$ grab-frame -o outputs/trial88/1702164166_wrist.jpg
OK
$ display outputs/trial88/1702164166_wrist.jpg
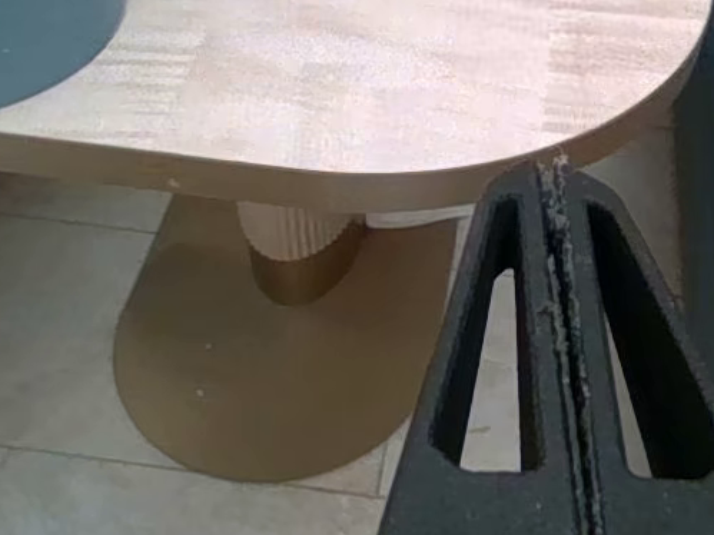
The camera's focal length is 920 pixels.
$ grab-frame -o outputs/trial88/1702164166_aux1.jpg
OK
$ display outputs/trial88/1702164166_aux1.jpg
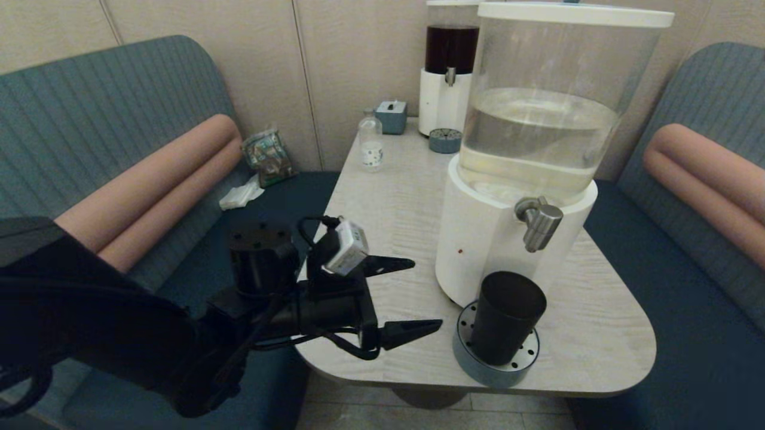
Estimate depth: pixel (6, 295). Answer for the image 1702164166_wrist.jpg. 111.8 centimetres
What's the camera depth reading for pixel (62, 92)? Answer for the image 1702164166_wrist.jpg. 32.7 centimetres
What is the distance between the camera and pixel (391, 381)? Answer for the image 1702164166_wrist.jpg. 100.6 centimetres
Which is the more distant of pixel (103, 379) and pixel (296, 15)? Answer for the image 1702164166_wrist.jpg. Pixel (103, 379)
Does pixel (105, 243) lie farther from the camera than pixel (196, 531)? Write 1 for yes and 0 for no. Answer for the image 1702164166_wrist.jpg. 1
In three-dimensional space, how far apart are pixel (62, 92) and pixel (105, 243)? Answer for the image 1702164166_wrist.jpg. 85.4 centimetres
